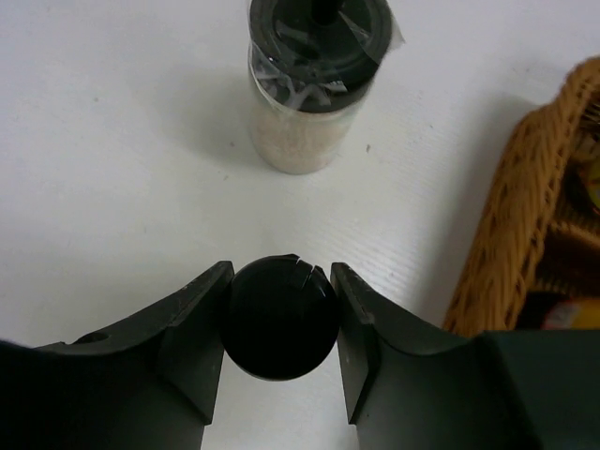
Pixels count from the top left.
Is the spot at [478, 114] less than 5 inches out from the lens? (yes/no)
No.
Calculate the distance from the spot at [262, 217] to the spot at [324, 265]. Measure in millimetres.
53 millimetres.
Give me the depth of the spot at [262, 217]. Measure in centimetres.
24.6 centimetres.
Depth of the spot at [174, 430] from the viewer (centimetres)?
8.2 centimetres.
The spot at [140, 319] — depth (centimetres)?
8.8 centimetres.
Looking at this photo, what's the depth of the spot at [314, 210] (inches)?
9.8 inches.
